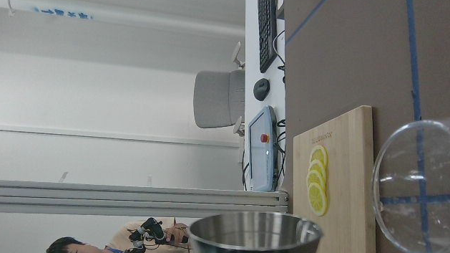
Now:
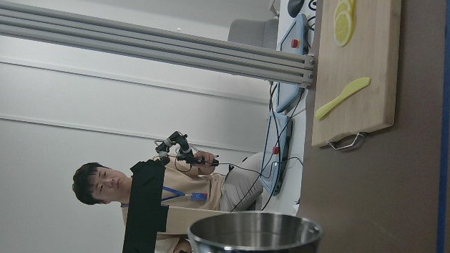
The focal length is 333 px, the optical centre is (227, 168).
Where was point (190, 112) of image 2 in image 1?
[161, 162]
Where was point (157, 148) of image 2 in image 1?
[130, 237]
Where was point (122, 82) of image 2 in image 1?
[88, 137]
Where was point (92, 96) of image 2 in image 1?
[57, 154]
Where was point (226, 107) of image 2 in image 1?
[197, 154]
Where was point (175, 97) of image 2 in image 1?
[145, 148]
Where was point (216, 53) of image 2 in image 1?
[190, 203]
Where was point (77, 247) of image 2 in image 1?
out of view
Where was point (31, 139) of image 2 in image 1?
out of view
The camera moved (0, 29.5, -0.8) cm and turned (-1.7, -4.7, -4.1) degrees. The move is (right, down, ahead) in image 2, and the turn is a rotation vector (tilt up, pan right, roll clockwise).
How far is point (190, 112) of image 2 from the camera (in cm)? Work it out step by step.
Match in image 1: (161, 162)
Lens distortion: small
Without the rotation = (161, 162) rotated by (1.7, 4.7, 4.1) degrees = (190, 149)
Parallax in y = 149 - 112 = 37 px
Pixels from centre = 149 - 168 = -19 px
Depth = (focal length * move down - pixels from centre * move ahead) / parallax = (333 * 29.5 - (-19) * (-0.8)) / 37 = (9823.5 - 15.2) / 37 = 9808.3 / 37 = 265.1 cm
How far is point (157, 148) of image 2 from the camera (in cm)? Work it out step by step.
Match in image 1: (130, 237)
Lens distortion: small
Without the rotation = (130, 237) rotated by (1.7, 4.7, 4.1) degrees = (155, 220)
Parallax in y = 220 - 148 = 72 px
Pixels from centre = 220 - 168 = 52 px
Depth = (focal length * move down - pixels from centre * move ahead) / parallax = (333 * 29.5 - 52 * (-0.8)) / 72 = (9823.5 - (-41.6)) / 72 = 9865.1 / 72 = 137.0 cm
